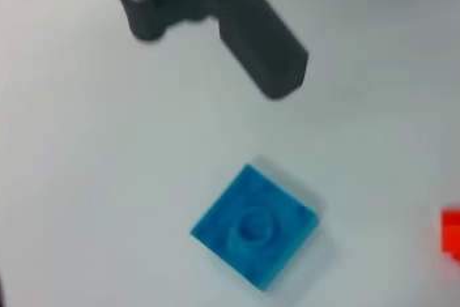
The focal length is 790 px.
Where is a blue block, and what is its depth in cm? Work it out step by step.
Location: (255, 225)
Edges: (221, 197), (292, 255)
Size in pixels = √((292 − 221)² + (255 − 197)²) = 92 px
Physical size ≈ 3.1 cm
Distance = focal length × physical size / size in pixels = 790 × 3.1 / 92 = 26.6 cm
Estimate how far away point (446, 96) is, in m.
0.276
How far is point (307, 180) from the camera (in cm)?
27.6
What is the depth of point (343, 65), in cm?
28.8
